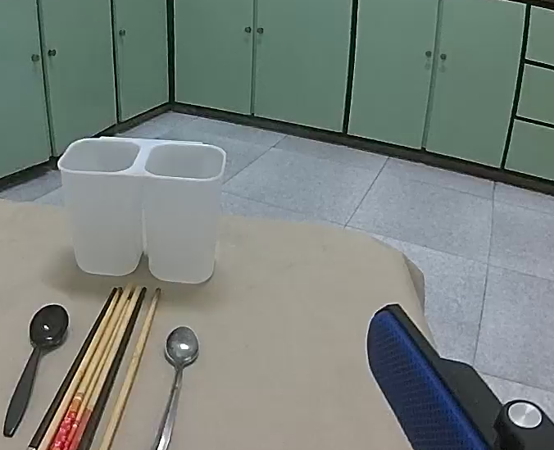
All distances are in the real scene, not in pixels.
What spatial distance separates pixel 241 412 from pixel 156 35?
2264mm

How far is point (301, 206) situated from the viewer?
175.4 centimetres

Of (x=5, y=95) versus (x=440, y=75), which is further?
(x=440, y=75)

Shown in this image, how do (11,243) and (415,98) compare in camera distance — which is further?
(415,98)

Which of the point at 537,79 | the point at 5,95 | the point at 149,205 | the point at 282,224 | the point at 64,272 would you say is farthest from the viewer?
the point at 537,79

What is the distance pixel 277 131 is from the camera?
2379mm

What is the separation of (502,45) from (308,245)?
5.433ft

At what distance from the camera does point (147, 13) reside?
7.085 feet

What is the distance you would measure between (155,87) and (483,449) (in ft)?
8.195

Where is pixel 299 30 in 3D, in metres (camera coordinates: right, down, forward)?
(0.123, -0.846, 2.113)

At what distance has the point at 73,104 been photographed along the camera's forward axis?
6.084 ft

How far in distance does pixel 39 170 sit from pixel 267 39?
1166mm

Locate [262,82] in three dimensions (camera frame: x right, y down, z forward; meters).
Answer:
(-0.056, -0.665, 2.302)

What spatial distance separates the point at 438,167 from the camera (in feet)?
6.975

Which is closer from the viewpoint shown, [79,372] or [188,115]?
[79,372]

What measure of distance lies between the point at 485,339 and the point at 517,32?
122.0 centimetres

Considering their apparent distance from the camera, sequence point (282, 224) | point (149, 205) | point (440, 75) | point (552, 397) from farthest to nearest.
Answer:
point (440, 75) → point (552, 397) → point (282, 224) → point (149, 205)

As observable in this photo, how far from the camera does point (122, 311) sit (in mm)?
437

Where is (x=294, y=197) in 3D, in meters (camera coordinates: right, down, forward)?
(0.064, -0.098, 1.804)

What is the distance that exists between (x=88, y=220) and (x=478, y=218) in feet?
5.225

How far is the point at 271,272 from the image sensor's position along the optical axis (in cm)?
52.1

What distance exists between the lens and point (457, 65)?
74.74 inches

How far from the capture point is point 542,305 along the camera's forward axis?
1.325m
